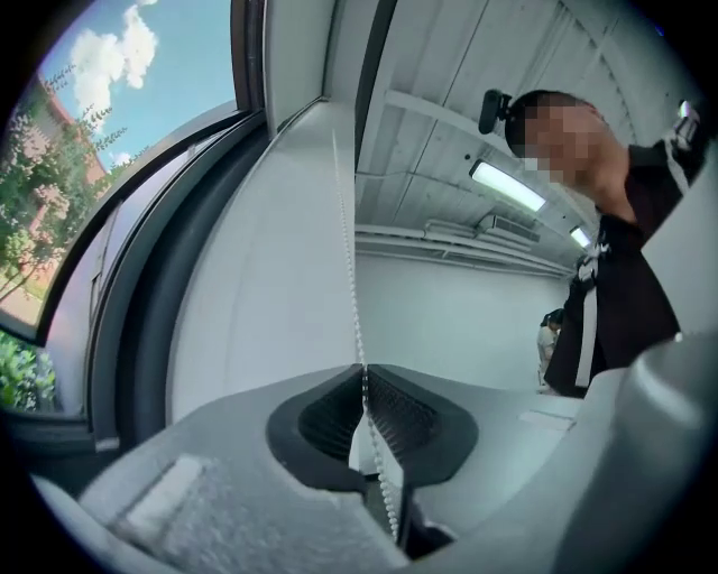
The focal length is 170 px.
Q1. Depth reading at the point at (509, 250)? Answer in a sentence.
A1. The depth is 1.98 m.

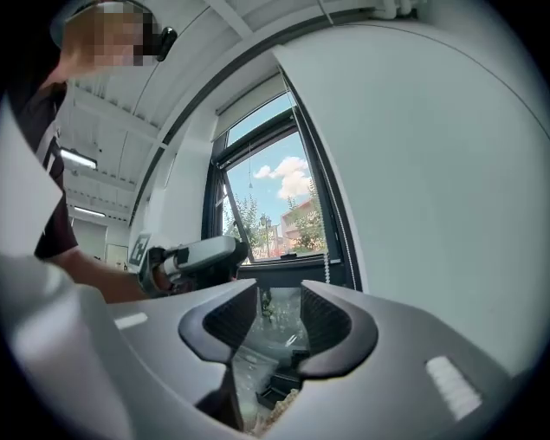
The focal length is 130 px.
Q2. Depth reading at the point at (277, 240)? Answer in a sentence.
A2. The depth is 0.73 m.

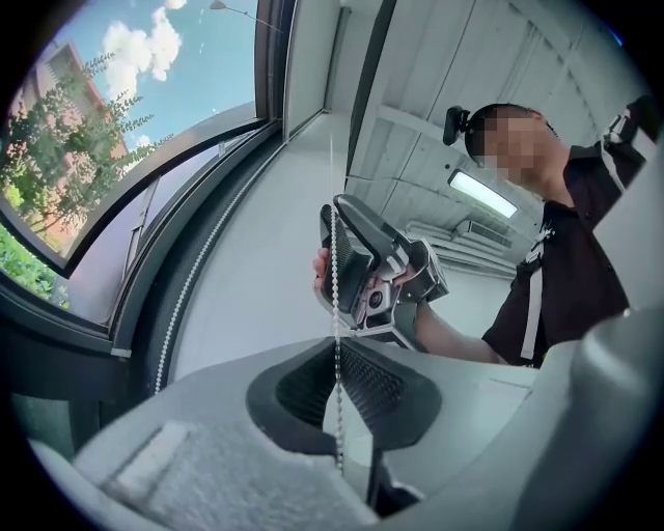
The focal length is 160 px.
Q3. Depth reading at the point at (275, 198)? Answer in a sentence.
A3. The depth is 0.33 m.

